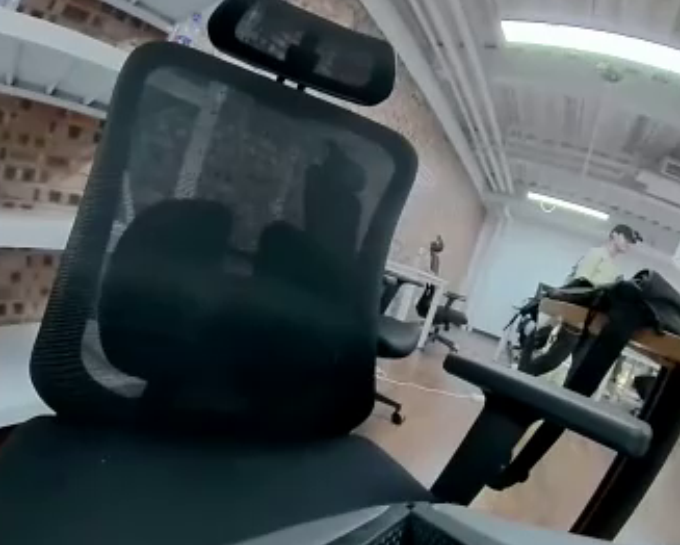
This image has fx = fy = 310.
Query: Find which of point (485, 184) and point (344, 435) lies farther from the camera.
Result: Point (485, 184).
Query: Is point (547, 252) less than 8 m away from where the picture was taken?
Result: Yes.
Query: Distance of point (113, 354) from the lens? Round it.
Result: Approximately 0.4 m.
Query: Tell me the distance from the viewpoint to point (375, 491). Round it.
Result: Approximately 0.3 m.
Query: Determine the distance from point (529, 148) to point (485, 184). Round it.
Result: Approximately 1.2 m.
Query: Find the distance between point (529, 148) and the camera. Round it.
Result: Approximately 3.6 m.
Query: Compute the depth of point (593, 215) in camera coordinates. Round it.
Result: Approximately 3.7 m.
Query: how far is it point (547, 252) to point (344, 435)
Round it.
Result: Approximately 5.1 m.
